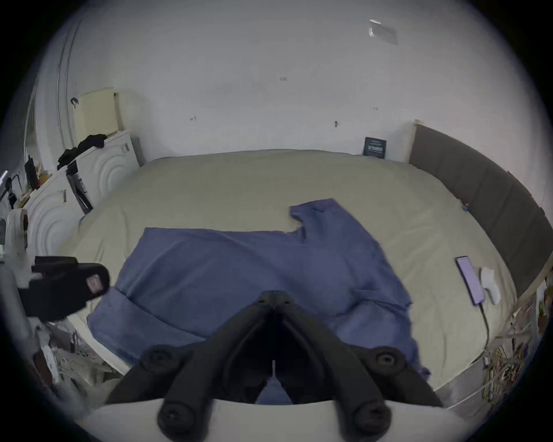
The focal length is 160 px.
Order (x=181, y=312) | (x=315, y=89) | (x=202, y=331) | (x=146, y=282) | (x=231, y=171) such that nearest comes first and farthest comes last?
(x=202, y=331) → (x=181, y=312) → (x=146, y=282) → (x=231, y=171) → (x=315, y=89)

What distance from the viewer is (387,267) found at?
0.291 meters

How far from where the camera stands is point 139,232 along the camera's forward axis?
0.392 metres

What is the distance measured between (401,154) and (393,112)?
0.333m

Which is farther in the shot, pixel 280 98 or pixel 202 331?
pixel 280 98

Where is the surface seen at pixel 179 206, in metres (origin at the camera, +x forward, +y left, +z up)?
(0.487, 0.324, 0.051)

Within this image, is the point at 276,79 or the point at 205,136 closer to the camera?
the point at 276,79

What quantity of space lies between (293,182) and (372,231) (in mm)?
327

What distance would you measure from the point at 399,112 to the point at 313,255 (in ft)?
3.948

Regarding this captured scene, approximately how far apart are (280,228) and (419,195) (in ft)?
1.998

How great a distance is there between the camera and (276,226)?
1.329ft

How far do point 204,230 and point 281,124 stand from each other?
872 millimetres

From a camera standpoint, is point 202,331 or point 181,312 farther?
point 181,312

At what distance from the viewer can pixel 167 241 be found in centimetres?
36.4

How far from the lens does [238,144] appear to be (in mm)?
1037

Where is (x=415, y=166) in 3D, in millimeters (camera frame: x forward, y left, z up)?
(798, -937, 373)

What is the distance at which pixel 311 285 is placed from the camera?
0.279m

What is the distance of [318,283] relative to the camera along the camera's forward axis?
0.922ft

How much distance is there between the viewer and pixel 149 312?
0.219 metres

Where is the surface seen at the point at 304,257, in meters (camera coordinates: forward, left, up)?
(0.326, -0.057, -0.074)

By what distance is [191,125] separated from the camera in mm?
948

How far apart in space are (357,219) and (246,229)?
0.299 metres

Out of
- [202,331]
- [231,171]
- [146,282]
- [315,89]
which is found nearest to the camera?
[202,331]
